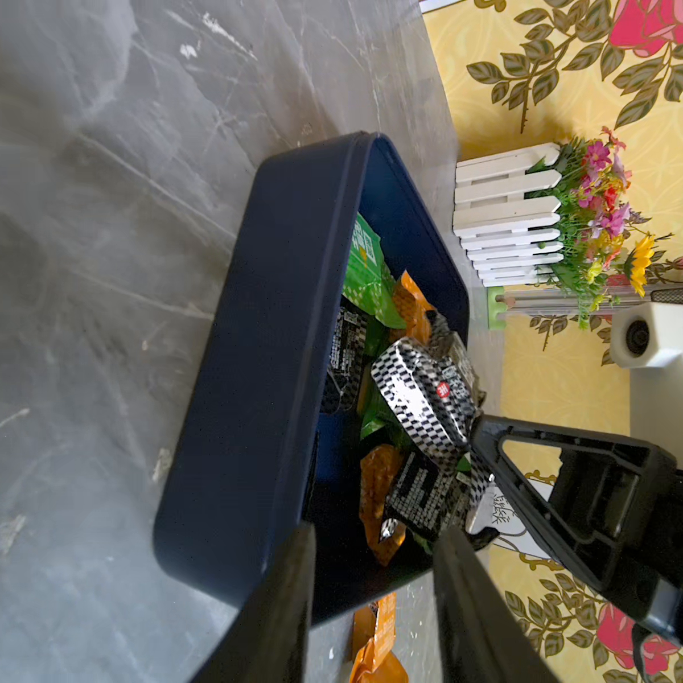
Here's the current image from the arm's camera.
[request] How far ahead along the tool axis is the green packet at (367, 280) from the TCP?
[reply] 14.8 centimeters
